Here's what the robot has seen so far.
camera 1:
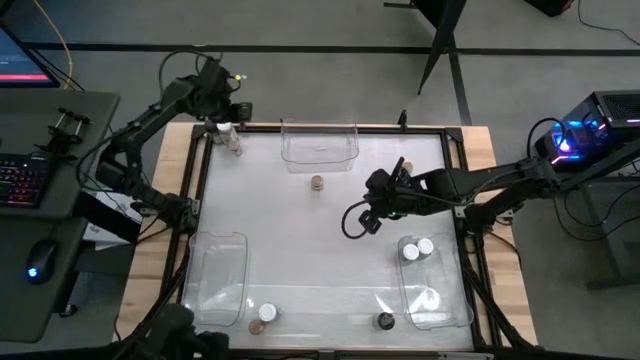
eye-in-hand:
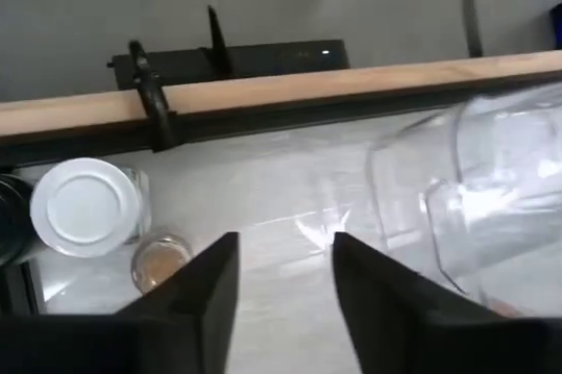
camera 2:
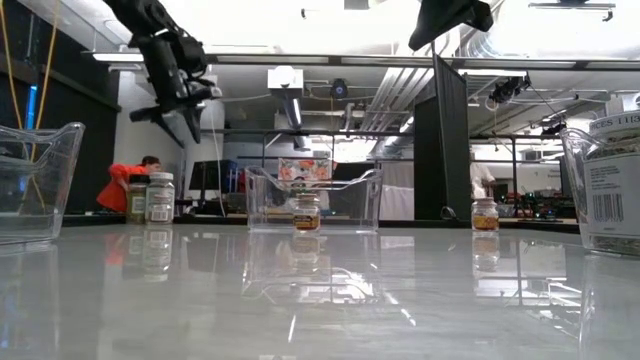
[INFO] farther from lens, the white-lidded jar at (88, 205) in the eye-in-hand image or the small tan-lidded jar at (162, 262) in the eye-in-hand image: The small tan-lidded jar
